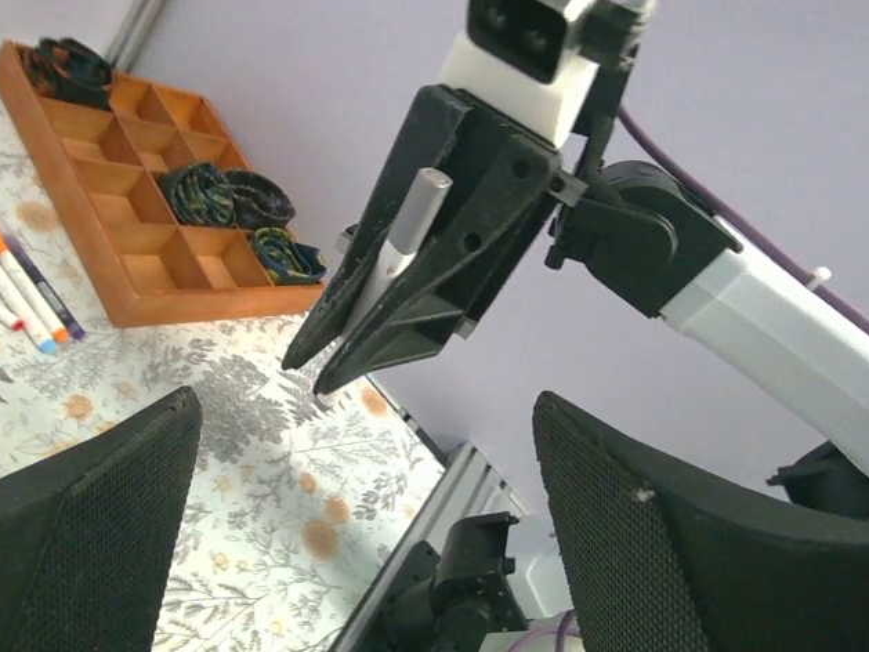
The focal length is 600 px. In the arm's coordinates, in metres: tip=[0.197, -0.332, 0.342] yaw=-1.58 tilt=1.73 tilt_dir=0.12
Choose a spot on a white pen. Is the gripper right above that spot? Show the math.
White pen: pixel (36, 330)
Going straight down, the gripper lands: below the image
Error right in the image ≈ -0.090 m
Error up in the image ≈ 0.268 m
Image right, in the arm's axes = (cos(yaw), sin(yaw)) = (cos(-1.58), sin(-1.58)) = (-0.009, -1.000)
Image up, in the arm's axes = (-sin(yaw), cos(yaw)) = (1.000, -0.009)
Move = error right * image right + error up * image up = -0.090 * (-0.009, -1.000) + 0.268 * (1.000, -0.009) = (0.269, 0.088) m
Goal = tip + move = (0.197, -0.332) + (0.269, 0.088) = (0.466, -0.244) m
Distance to move = sqrt(0.269^2 + 0.088^2) = 0.283 m
Lined up (within 0.02 m)? 0.283 >= 0.02, so no
